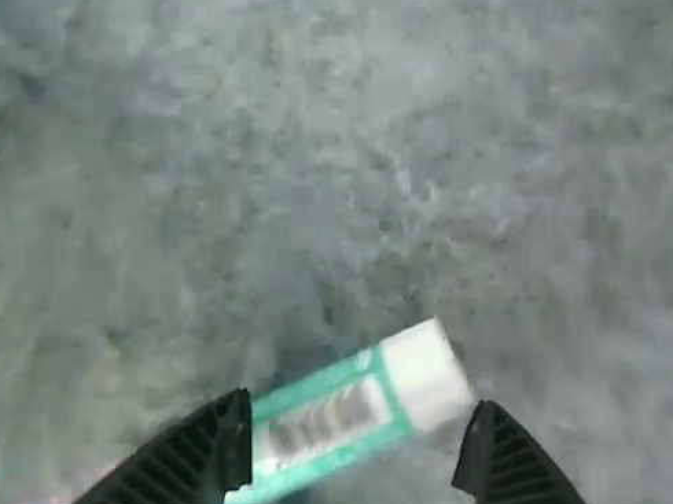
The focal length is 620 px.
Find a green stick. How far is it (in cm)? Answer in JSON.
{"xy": [334, 419], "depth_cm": 12.3}
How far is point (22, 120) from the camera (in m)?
0.144
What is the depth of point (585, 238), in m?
0.125
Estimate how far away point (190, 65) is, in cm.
13.5
